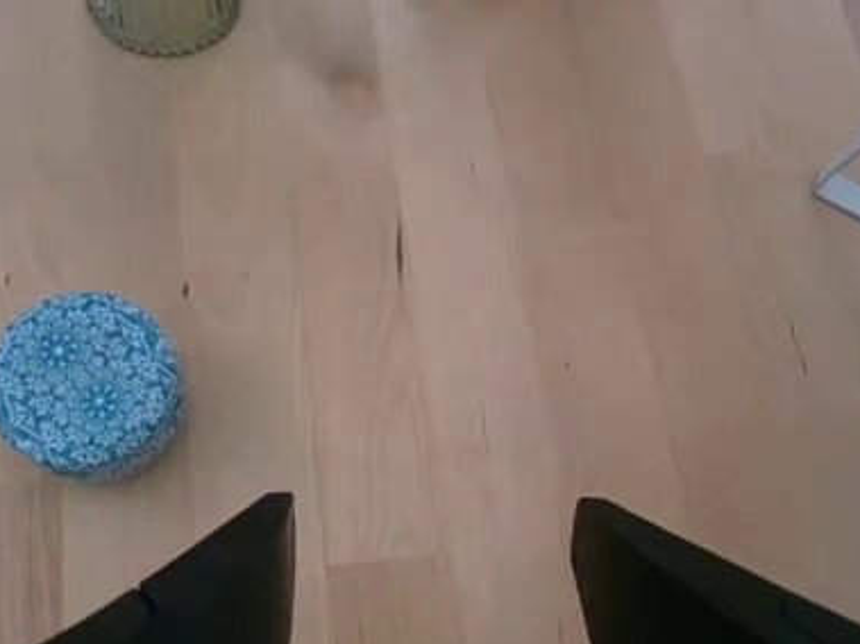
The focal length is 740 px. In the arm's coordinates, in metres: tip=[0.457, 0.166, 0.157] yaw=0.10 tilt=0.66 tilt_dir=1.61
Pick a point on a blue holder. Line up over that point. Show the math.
Blue holder: at (87, 379)
Going straight down, the gripper lands at: (377, 591)
Error right in the image ≈ -0.098 m
Error up in the image ≈ 0.064 m
Image right, in the arm's axes = (cos(yaw), sin(yaw)) = (cos(0.10), sin(0.10)) = (0.995, 0.100)
Image up, in the arm's axes = (-sin(yaw), cos(yaw)) = (-0.100, 0.995)
Move = error right × image right + error up × image up = -0.098 × (0.995, 0.100) + 0.064 × (-0.100, 0.995) = (-0.104, 0.054) m
New position = tip + move = (0.457, 0.166) + (-0.104, 0.054) = (0.353, 0.220) m
Distance to move = √((-0.104)² + 0.054²) = 0.117 m
Lined up before moving (within 0.02 m)? 0.117 ≥ 0.02, so no
